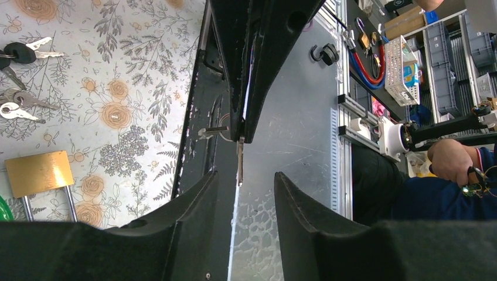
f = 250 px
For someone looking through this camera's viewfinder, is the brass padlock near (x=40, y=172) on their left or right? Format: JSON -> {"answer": "left"}
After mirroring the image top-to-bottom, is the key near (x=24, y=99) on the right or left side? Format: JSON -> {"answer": "left"}
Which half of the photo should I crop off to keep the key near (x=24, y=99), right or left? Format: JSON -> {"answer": "right"}
